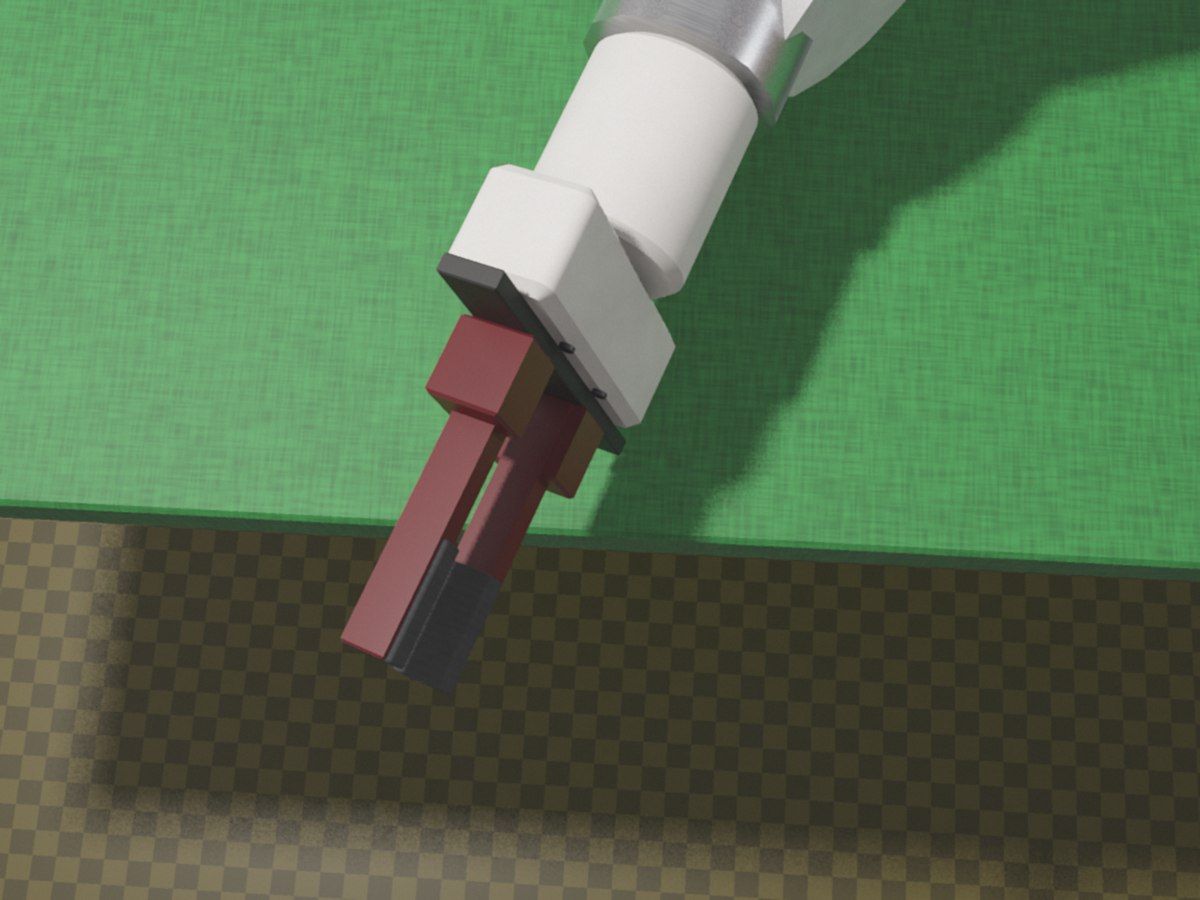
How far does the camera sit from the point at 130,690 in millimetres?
1427

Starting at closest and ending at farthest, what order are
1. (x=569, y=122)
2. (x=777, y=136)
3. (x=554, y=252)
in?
(x=554, y=252) → (x=569, y=122) → (x=777, y=136)

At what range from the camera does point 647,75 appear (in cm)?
42.5

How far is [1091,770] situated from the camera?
4.583ft

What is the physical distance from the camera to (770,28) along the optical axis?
432 millimetres

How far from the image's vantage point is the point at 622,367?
1.449ft

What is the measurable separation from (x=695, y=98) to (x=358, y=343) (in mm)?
168

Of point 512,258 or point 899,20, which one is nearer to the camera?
point 512,258

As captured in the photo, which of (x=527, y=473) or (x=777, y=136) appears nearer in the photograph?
(x=527, y=473)

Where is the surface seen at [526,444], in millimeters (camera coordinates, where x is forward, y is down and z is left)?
(442, -2, 22)

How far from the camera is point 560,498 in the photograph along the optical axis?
1.691 feet

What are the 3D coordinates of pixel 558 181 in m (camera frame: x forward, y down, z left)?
(0.394, -0.072, 0.011)

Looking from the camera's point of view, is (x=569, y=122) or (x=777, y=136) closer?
(x=569, y=122)

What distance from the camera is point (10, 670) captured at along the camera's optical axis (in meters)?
1.433

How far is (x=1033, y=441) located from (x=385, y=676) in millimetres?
1003

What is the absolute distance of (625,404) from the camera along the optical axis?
0.455 metres

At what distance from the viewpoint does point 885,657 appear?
4.674 ft

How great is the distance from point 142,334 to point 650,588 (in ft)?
3.129

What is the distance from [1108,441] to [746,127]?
182mm

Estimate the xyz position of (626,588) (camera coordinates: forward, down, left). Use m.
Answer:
(1.444, 0.136, -0.026)

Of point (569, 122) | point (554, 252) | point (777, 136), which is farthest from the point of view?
point (777, 136)

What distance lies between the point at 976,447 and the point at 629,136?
181mm

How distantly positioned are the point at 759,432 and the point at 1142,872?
1.046 meters
